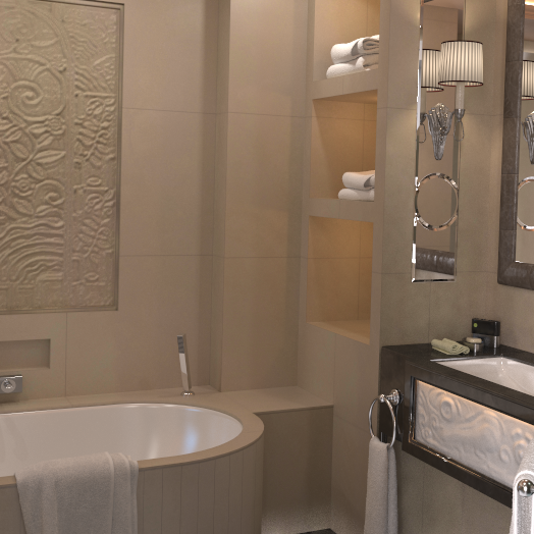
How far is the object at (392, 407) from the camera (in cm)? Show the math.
Endpoints: (395, 389), (390, 445)
True span ≈ 21.1 cm
Span in the image = √((395 − 390)² + (445 − 389)²) = 56 px
Focal length ≈ 900 px
Depth = focal length × true span / span in the image = 900 × 21.1 / 56 = 339.1 cm
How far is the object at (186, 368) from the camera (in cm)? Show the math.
Endpoints: (181, 334), (188, 395)
True span ≈ 26.8 cm
Span in the image = √((188 − 181)² + (395 − 334)²) = 61 px
Depth = focal length × true span / span in the image = 900 × 26.8 / 61 = 395.4 cm
